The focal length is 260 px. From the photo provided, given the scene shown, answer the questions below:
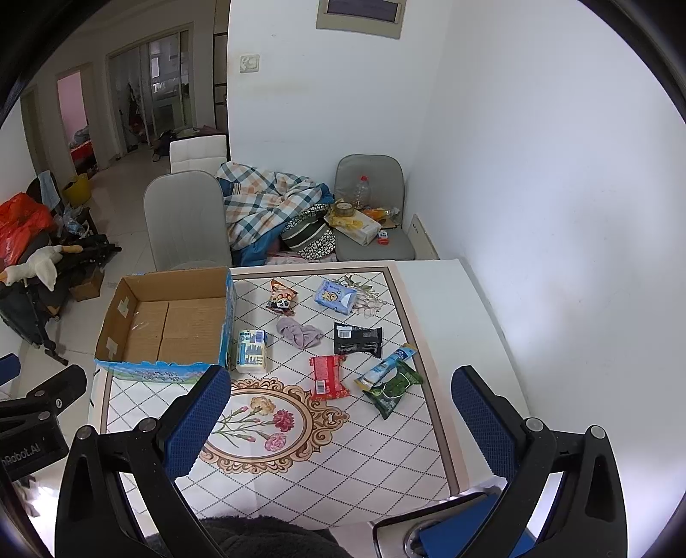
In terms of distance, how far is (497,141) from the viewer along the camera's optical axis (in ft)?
2.005

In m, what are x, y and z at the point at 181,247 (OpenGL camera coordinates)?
(-0.681, 0.191, -0.986)

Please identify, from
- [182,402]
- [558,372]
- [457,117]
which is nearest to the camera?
[182,402]

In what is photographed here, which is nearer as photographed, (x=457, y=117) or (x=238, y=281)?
(x=238, y=281)

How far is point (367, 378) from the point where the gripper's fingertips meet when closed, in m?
0.441

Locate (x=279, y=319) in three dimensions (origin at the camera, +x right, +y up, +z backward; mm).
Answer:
(-144, -67, -623)

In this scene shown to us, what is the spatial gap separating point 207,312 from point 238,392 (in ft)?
0.733

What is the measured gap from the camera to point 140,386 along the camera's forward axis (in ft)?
1.502

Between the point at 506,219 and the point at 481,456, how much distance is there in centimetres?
63.9

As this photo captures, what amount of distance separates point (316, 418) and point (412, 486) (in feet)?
0.815

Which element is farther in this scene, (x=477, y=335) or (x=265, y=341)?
(x=477, y=335)

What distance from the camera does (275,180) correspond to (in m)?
1.241

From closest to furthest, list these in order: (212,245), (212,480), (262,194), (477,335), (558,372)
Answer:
(212,480) < (558,372) < (477,335) < (212,245) < (262,194)

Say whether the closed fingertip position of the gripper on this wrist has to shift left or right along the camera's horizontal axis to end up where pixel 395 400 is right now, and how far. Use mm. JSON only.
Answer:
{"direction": "right", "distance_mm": 114}

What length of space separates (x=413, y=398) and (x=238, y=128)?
4.297 feet

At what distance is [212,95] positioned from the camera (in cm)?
259.2

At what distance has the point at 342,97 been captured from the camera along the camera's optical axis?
3.195 ft

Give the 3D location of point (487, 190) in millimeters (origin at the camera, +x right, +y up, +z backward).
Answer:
(477, 328, -716)

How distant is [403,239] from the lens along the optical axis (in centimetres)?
132.8

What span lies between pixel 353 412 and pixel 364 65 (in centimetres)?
128.3

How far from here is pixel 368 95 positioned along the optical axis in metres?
0.964

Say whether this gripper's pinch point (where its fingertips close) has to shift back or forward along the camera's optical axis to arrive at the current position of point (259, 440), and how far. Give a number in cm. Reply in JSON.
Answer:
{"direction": "forward", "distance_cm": 31.5}

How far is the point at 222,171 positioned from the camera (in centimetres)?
112.0

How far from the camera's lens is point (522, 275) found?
0.605 m

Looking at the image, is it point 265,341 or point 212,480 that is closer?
point 212,480

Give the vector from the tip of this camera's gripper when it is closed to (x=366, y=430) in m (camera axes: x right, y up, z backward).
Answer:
(0.054, -0.245, -0.356)

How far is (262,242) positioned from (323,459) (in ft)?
3.041
